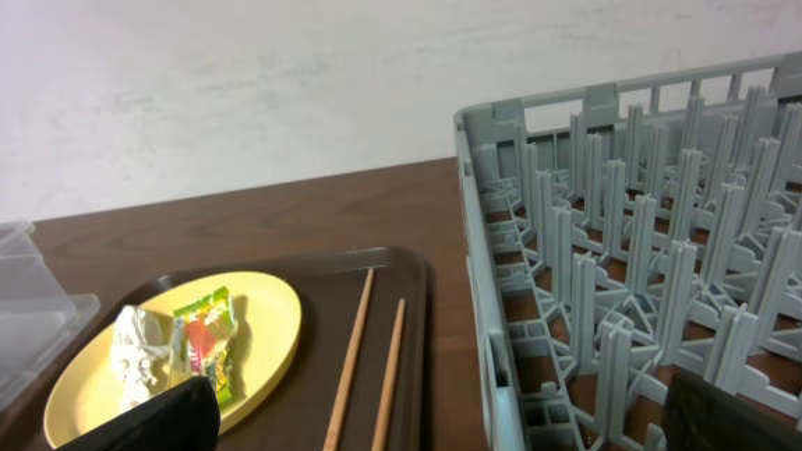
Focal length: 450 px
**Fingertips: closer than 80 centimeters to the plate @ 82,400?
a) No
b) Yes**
b) Yes

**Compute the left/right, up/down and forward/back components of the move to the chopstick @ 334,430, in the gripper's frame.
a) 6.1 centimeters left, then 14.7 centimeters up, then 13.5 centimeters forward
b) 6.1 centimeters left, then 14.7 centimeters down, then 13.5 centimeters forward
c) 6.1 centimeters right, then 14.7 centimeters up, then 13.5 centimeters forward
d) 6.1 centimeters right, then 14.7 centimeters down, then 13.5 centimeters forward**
b) 6.1 centimeters left, then 14.7 centimeters down, then 13.5 centimeters forward

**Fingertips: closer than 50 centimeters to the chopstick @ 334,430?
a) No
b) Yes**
b) Yes

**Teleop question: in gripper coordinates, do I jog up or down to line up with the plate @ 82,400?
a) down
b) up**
a) down

